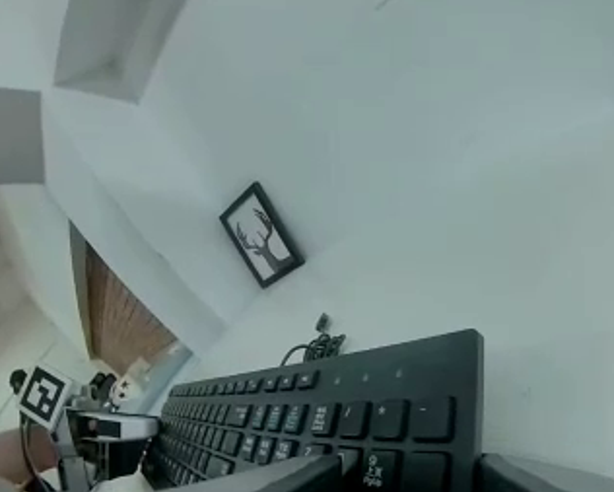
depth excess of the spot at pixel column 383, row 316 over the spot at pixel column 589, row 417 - 0.18 m
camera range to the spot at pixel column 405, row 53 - 0.38 m
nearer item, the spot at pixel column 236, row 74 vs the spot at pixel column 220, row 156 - The spot at pixel column 236, row 74
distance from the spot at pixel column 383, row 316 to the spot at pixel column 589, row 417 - 0.18 m
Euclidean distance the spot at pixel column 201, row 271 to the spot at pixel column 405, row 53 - 0.58 m
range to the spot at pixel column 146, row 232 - 0.66 m
